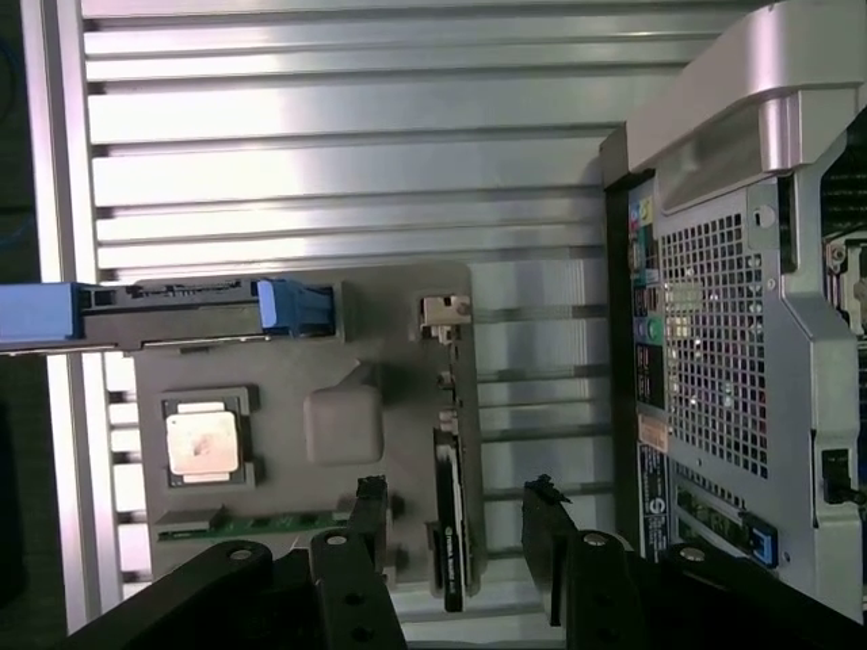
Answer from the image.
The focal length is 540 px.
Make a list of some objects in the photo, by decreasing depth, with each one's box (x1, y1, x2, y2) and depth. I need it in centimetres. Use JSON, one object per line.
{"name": "green RAM module", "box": [158, 511, 345, 542], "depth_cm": 32.9}
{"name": "black blue plastic bracket", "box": [741, 512, 779, 569], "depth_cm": 21.8}
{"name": "silver computer case", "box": [626, 0, 867, 620], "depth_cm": 19.7}
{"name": "black blue plastic bracket", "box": [0, 278, 336, 353], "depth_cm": 18.4}

